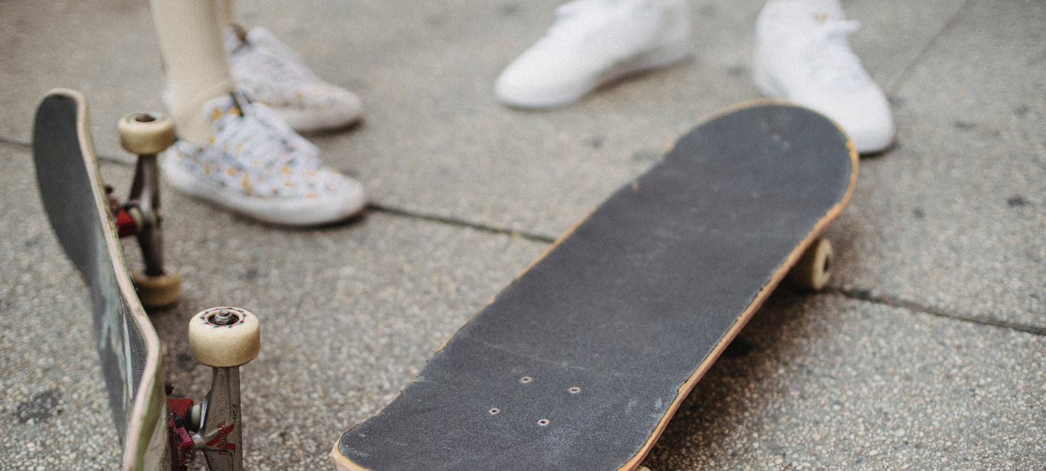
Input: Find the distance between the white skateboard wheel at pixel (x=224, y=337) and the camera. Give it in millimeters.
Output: 742 mm
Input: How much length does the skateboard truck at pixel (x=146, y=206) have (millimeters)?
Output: 190 mm
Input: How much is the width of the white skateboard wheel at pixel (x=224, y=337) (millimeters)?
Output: 52 mm
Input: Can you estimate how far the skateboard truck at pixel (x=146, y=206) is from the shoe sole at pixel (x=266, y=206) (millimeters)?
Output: 209 mm
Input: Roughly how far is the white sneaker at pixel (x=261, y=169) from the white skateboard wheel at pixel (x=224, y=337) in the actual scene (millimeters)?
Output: 491 mm
